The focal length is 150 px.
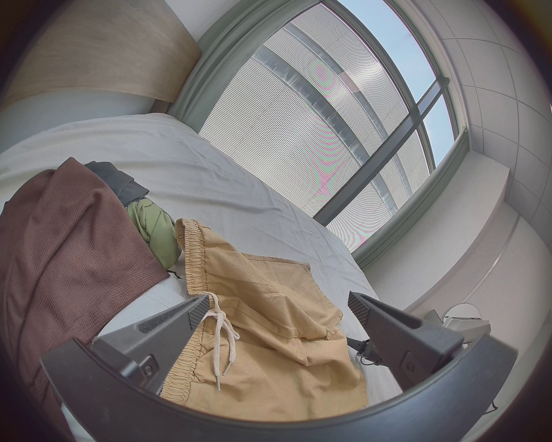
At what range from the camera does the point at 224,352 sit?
0.151 meters

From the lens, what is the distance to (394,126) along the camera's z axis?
1126mm

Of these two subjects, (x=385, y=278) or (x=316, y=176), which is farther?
(x=385, y=278)

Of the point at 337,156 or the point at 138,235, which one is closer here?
the point at 138,235

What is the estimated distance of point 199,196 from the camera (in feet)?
1.296

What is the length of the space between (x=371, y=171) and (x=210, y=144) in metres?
1.399

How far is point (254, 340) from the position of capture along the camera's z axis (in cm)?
19.9

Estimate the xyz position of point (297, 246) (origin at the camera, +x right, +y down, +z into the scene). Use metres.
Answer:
(0.089, 0.107, 0.621)

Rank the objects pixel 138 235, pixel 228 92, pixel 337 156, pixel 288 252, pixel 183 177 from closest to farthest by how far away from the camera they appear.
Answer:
1. pixel 138 235
2. pixel 183 177
3. pixel 288 252
4. pixel 228 92
5. pixel 337 156

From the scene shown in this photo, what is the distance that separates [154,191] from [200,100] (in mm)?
853

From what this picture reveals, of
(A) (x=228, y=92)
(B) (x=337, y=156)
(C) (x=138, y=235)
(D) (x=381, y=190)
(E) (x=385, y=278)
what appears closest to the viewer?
(C) (x=138, y=235)

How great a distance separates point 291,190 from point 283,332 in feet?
4.017

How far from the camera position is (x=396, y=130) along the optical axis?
3.713ft

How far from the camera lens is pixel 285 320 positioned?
0.737 feet

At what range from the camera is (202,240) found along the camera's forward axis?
0.695 feet

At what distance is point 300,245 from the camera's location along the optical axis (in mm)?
667

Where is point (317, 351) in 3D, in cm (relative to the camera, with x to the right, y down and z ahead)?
(8.4, 26.0, 23.4)

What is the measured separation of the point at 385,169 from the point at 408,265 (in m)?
1.232

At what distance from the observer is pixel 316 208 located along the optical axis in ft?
4.965

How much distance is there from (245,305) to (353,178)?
1524mm

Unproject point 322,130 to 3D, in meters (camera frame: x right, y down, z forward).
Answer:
(0.382, -0.751, 1.089)

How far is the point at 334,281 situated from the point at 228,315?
0.557 m

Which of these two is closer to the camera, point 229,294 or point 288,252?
point 229,294
